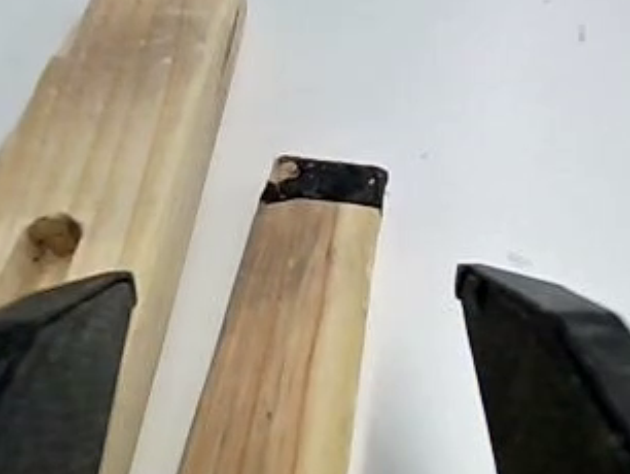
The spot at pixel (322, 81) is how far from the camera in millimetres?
about 173 millimetres
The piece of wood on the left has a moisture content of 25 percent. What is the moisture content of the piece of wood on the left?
Its moisture content is 25 percent.
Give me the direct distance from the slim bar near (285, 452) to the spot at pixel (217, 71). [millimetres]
about 92 millimetres
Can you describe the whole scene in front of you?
Two pieces of light-coloured wood lie on a plain, whitish surface. The one on the left has a rounded hole in it, and the one in the middle has a black end with a worn patch at one corner. My two dark gripper fingers show at the left and right edges of the view.
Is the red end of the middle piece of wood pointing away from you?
That end is black, not red, and it points away from me.
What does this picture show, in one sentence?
It shows two wooden pieces on a pale surface, seen between my dark gripper fingers.
